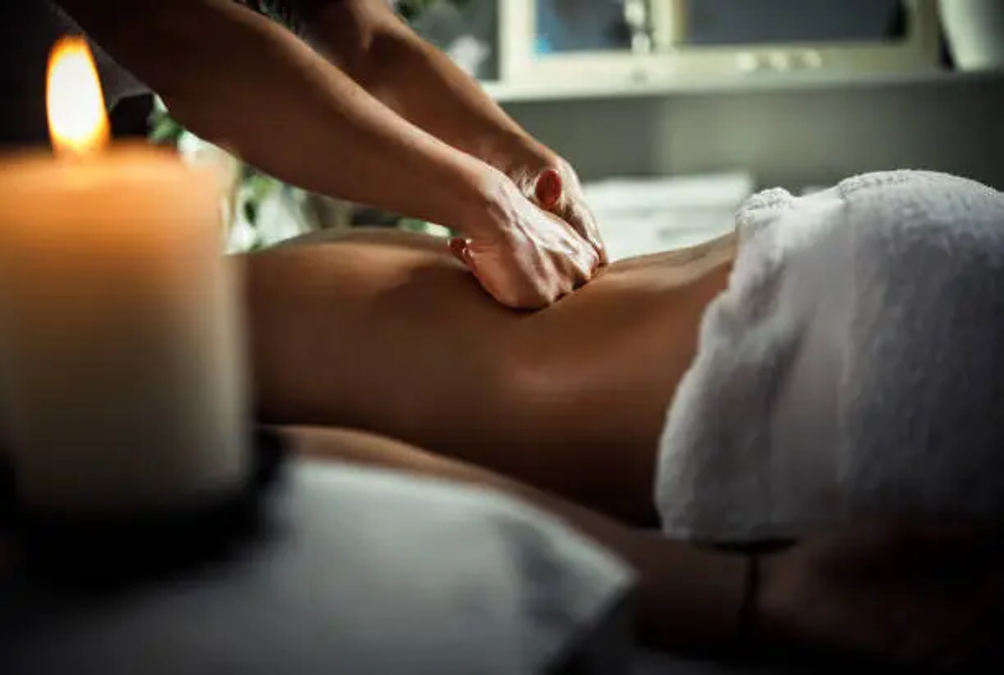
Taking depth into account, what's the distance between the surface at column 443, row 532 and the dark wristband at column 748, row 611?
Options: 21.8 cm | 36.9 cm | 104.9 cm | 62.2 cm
21.8 cm
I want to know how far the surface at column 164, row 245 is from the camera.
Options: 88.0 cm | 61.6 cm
88.0 cm
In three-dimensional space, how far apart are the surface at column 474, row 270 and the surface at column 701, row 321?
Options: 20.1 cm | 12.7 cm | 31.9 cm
20.1 cm
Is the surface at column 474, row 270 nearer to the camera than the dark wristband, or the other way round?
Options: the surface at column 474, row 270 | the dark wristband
the dark wristband
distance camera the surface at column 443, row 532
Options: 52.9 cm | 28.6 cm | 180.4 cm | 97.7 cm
97.7 cm
